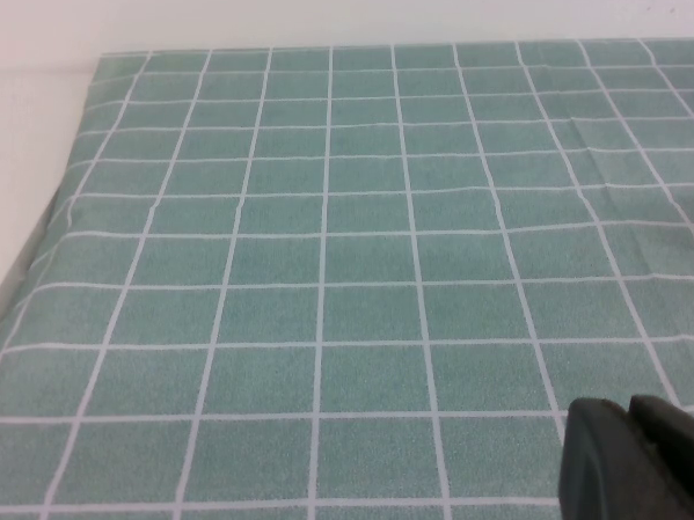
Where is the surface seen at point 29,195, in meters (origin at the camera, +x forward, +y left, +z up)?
(0.441, 0.196, 0.040)

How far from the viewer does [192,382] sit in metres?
0.303

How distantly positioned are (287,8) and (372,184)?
227 mm

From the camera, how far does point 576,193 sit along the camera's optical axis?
41.1cm

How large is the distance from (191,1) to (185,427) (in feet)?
1.322

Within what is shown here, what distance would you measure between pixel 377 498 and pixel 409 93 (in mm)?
341

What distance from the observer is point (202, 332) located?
0.327 m

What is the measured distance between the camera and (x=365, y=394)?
0.296m

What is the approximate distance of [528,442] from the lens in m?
0.276

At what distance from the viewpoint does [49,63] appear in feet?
1.969

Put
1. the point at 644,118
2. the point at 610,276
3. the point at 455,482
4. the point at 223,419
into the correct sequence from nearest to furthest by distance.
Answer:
the point at 455,482 < the point at 223,419 < the point at 610,276 < the point at 644,118

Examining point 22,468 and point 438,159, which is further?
point 438,159

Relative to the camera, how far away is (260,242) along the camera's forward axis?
0.382 metres

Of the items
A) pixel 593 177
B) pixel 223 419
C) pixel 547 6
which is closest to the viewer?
pixel 223 419

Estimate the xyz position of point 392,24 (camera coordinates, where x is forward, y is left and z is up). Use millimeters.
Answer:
(585, -37, 193)

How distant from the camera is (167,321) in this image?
0.334m

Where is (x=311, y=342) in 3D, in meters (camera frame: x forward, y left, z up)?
(0.321, 0.016, -0.038)

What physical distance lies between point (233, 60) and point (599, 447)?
20.88 inches

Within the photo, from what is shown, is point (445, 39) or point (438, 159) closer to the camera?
point (438, 159)

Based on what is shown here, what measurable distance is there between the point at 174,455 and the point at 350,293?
11.7 cm

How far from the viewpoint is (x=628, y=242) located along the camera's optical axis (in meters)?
0.374

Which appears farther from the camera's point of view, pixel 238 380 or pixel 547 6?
pixel 547 6

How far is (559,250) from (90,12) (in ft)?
1.397
